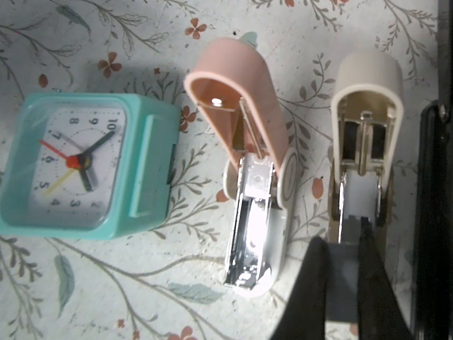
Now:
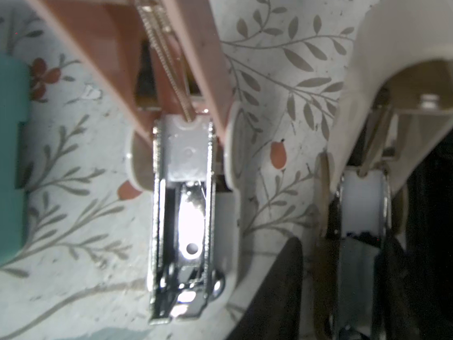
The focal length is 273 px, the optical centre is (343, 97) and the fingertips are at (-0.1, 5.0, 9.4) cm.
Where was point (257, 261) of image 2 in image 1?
[294, 264]
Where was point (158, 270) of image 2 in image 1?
[232, 253]
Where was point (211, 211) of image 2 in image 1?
[266, 220]
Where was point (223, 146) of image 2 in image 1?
[278, 178]
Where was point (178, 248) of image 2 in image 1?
[245, 241]
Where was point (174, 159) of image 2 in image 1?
[249, 181]
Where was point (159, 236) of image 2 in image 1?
[235, 230]
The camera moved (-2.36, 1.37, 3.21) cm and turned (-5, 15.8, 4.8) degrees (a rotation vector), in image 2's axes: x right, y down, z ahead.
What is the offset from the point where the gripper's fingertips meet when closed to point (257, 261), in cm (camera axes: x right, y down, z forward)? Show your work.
In image 1: (294, 264)
Lens distortion: small
With the camera's turn undone = (294, 264) rotated by (5, -15.8, -4.8) degrees = (229, 252)
Parallax in x = 229 − 257 = -28 px
Pixels from centre = 229 − 343 = -114 px
Depth = (focal length × move right − pixels from centre × move ahead) / parallax = (273 × (-2.36) − (-114) × 3.21) / (-28) = (-644.28 − (-365.94)) / (-28) = -278.34 / (-28) = 9.9 cm
Right of the camera ≈ -3.1 cm
Down from the camera ≈ 5.6 cm
Offset = (right, down, depth) − fingertips = (-3.1, 5.6, 9.9) − (-0.1, 5.0, 9.4) = (-3.0, 0.6, 0.5) cm
Between the fingers? maybe
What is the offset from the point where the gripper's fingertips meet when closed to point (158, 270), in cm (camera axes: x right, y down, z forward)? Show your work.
In image 1: (232, 253)
Lens distortion: small, but non-square pixels can throw off triangulation
Depth ≈ 7.7 cm
Right of the camera ≈ -5.2 cm
Down from the camera ≈ 4.6 cm
Offset = (right, down, depth) − fingertips = (-5.2, 4.6, 7.7) − (-0.1, 5.0, 9.4) = (-5.1, -0.4, -1.7) cm
Between the fingers? no
